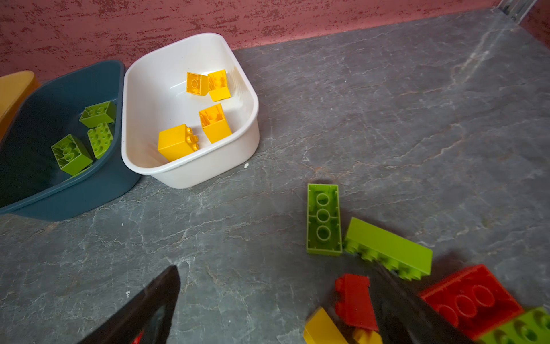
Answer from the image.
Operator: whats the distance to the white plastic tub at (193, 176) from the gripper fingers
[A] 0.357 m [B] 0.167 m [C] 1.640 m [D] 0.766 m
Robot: B
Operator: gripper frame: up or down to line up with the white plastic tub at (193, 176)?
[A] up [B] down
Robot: B
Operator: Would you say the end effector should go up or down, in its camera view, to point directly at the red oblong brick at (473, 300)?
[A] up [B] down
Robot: B
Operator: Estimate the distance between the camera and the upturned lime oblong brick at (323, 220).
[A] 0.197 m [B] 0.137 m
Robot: A
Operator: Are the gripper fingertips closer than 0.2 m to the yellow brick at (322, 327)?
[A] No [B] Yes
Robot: B
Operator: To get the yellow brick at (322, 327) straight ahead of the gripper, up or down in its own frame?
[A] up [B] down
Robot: B
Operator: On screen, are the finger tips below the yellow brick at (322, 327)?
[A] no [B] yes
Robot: A
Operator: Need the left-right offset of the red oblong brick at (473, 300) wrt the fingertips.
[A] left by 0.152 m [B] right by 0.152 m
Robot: B
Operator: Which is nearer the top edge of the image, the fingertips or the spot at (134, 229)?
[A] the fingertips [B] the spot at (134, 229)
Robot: B
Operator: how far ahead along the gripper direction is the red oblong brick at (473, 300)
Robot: 0.024 m.
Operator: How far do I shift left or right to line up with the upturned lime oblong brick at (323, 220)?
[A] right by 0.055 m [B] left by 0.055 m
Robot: A
